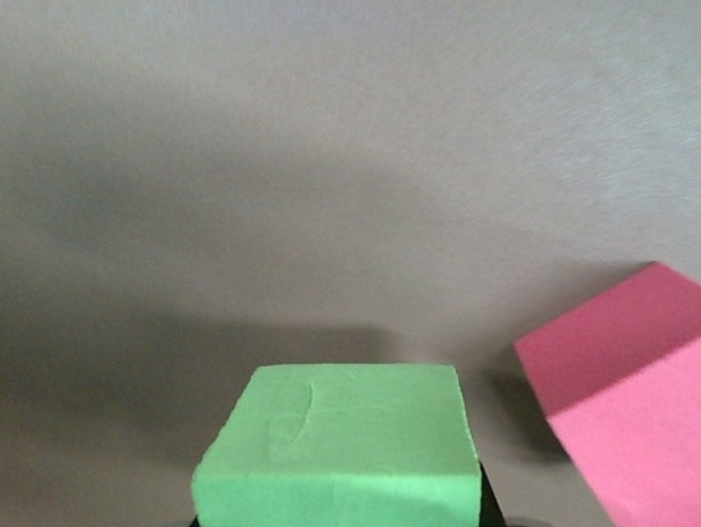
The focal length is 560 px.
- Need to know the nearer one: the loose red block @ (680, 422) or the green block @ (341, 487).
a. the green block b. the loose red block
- a
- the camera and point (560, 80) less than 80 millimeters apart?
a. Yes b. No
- b
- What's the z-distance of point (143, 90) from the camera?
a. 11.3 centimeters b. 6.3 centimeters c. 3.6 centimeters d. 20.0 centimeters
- d
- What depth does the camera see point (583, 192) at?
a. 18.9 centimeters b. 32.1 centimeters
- a
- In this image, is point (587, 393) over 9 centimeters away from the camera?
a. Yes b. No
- a
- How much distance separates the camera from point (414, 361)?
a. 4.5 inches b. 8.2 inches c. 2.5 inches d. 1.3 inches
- b
